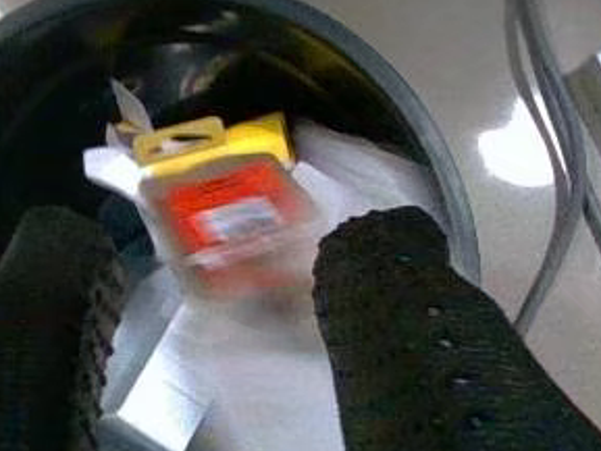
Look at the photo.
Q: Camera-to-small orange-and-yellow packet at [215, 204] range?
A: ~34.9 cm.
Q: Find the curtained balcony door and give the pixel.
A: I'd need a view that shows the curtained balcony door, and this one doesn't.
